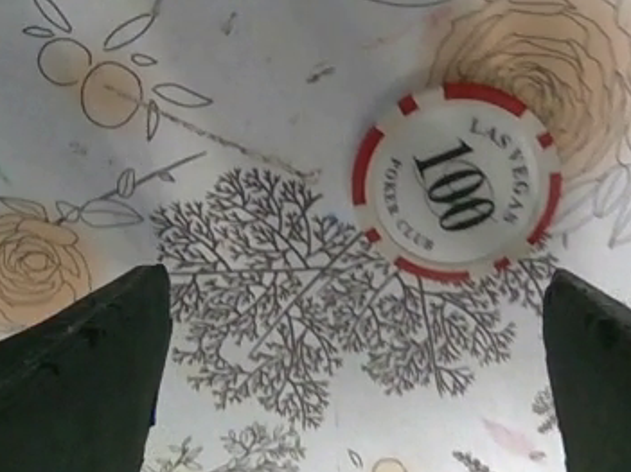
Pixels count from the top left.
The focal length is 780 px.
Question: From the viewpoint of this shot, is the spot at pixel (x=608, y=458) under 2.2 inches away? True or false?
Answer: false

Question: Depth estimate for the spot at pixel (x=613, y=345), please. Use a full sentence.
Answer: The spot at pixel (x=613, y=345) is at a depth of 4.0 inches.

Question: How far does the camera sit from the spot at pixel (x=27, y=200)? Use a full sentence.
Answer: The range from the camera to the spot at pixel (x=27, y=200) is 6.1 inches.

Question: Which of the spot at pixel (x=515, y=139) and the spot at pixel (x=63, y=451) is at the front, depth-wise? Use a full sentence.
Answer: Of the spot at pixel (x=515, y=139) and the spot at pixel (x=63, y=451), nearest the camera position is the spot at pixel (x=63, y=451).

